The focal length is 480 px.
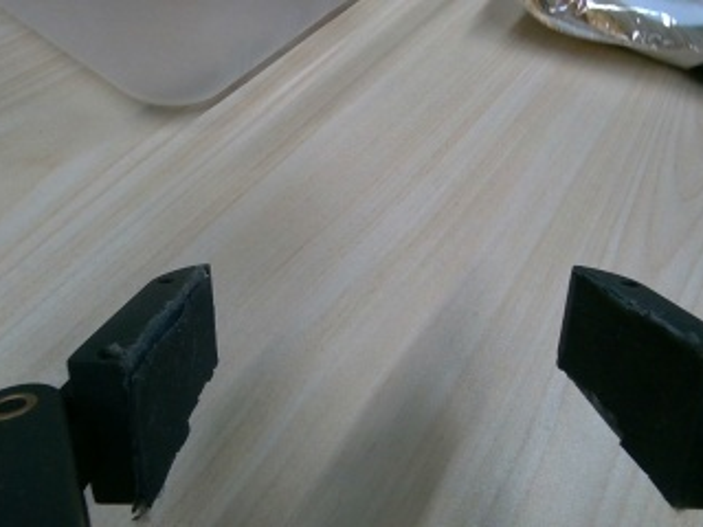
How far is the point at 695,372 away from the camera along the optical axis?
66mm

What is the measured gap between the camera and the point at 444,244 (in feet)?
0.496

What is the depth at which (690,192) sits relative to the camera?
0.596 feet

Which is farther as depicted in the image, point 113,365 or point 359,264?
point 359,264

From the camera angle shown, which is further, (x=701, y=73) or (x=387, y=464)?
(x=701, y=73)

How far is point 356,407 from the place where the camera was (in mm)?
122

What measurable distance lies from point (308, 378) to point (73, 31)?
5.93 inches

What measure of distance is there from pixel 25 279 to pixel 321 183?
8.8 cm

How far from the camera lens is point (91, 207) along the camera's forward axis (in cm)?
13.7

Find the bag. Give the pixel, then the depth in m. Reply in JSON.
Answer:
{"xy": [673, 27], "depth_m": 0.217}

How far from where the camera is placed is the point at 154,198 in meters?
0.142

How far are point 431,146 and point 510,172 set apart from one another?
0.030 meters

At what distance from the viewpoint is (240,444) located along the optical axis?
0.371ft

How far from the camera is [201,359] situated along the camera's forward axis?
0.083 m

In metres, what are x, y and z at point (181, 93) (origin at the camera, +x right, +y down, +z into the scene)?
(-0.057, -0.057, 0.158)

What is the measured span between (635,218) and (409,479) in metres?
0.124

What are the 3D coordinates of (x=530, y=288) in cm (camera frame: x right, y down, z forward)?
(5.6, 0.8, 14.8)
